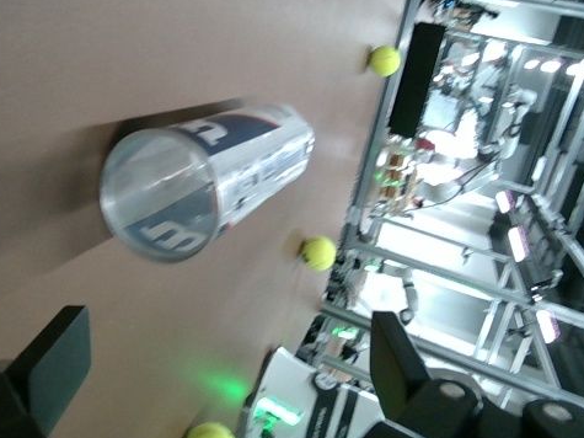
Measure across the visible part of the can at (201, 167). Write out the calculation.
Real size ≈ 6.9 cm
Edges: (170, 125), (240, 219)
Size in pixels = √((240 - 170)² + (219 - 125)²) = 117 px
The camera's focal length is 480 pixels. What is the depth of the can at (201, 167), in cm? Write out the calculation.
Distance = focal length × real size / size in pixels = 480 × 6.9 / 117 = 28.3 cm
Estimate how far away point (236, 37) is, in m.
0.39
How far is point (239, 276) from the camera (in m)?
0.58
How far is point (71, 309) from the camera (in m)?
0.14
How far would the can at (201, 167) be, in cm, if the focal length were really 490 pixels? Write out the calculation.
Distance = focal length × real size / size in pixels = 490 × 6.9 / 117 = 28.9 cm
